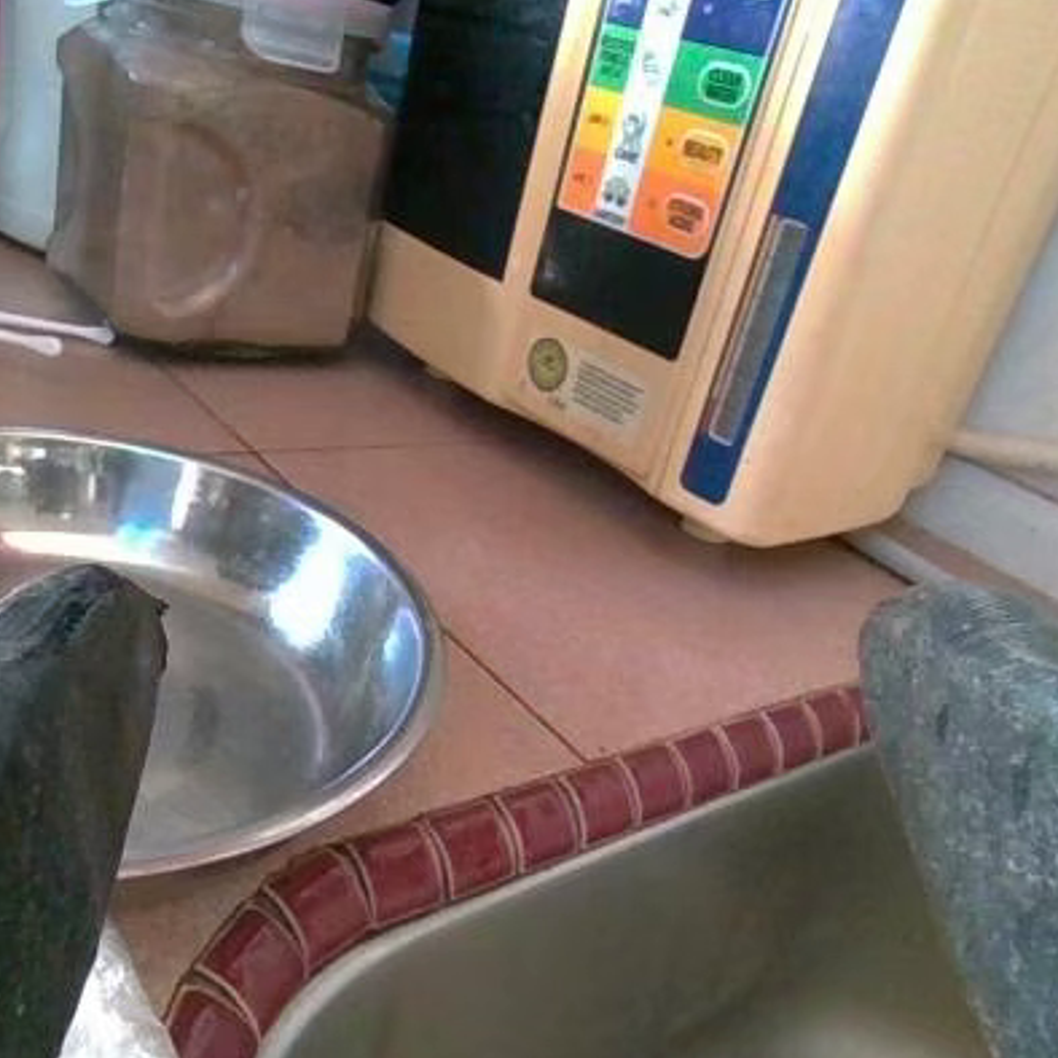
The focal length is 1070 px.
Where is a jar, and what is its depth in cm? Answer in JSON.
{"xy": [226, 157], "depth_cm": 39.2}
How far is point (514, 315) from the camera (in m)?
0.390
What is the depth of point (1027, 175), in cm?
32.9
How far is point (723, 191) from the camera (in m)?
0.319
